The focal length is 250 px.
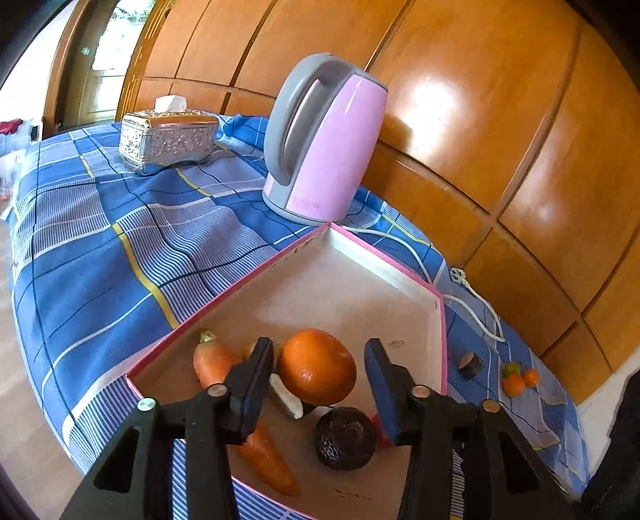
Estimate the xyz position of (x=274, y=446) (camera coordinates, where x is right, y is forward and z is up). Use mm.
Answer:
(-23, 106, -88)

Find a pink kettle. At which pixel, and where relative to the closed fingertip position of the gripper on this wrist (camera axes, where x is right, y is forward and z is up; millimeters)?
(324, 140), offset (8, 149, 211)

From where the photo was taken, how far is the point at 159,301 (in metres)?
0.153

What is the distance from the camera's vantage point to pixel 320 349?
105mm

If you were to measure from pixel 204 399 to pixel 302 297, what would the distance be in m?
0.170

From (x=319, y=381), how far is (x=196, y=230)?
0.715 ft

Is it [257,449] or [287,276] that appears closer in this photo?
[257,449]

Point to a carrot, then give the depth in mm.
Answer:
[216, 366], 121 mm

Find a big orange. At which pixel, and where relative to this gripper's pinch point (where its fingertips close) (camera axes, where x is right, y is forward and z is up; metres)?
(317, 367), offset (0.000, -0.030, -0.003)

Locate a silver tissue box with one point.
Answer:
(168, 138)

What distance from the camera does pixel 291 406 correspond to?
0.434 ft

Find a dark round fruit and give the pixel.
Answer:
[346, 438]

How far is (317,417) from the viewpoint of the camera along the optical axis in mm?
147

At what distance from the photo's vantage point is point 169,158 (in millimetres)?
324

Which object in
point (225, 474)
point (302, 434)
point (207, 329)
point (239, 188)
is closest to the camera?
point (225, 474)

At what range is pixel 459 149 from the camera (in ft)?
1.251

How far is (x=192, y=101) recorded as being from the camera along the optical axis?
0.595m

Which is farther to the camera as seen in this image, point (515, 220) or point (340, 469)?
point (515, 220)

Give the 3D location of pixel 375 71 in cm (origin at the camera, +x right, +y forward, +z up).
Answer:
(12.4, 37.6, 44.6)

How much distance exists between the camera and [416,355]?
0.235m

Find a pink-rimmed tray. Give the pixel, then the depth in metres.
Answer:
(384, 260), 0.317 metres

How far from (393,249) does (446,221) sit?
6.19 inches

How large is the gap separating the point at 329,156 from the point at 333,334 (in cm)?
22.5
